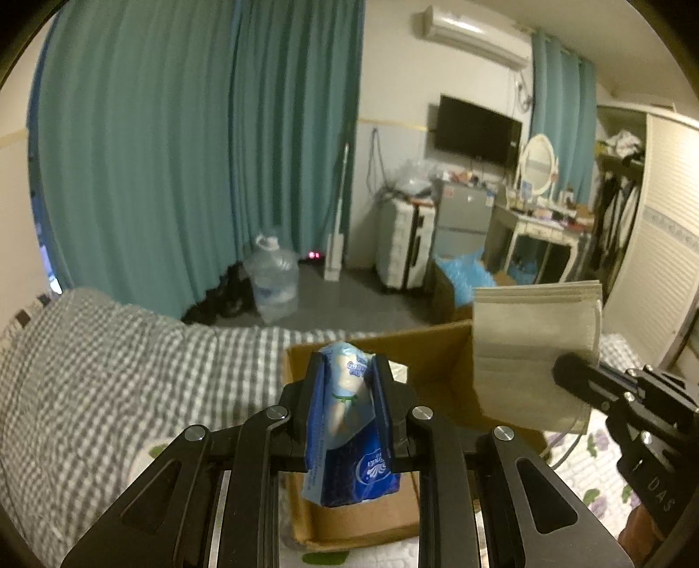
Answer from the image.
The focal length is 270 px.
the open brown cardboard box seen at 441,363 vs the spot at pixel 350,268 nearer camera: The open brown cardboard box seen at 441,363
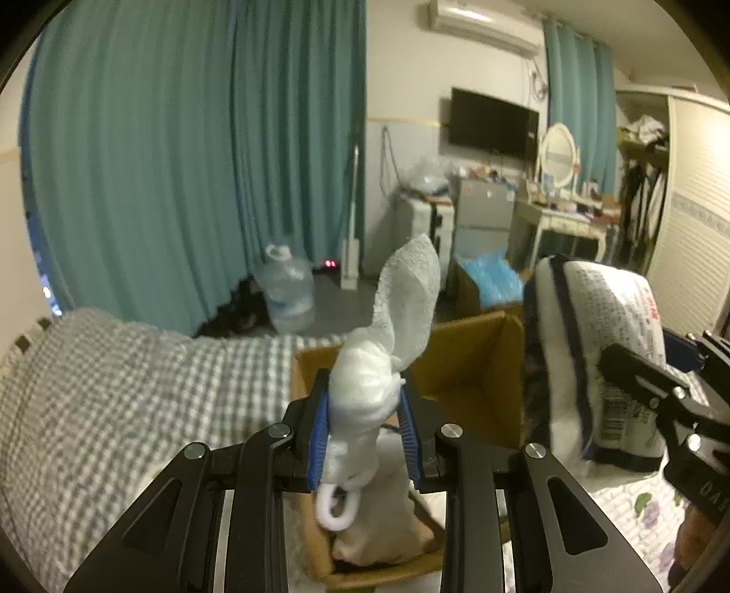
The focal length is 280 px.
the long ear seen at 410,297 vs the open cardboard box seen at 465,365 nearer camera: The long ear
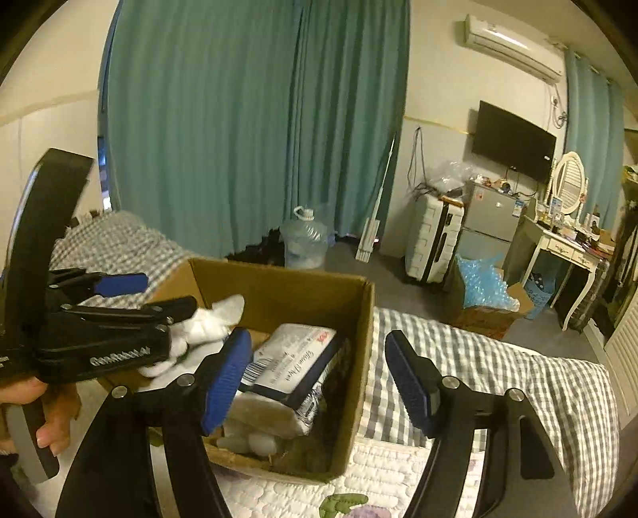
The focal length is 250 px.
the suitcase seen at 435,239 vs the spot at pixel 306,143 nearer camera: The suitcase seen at 435,239
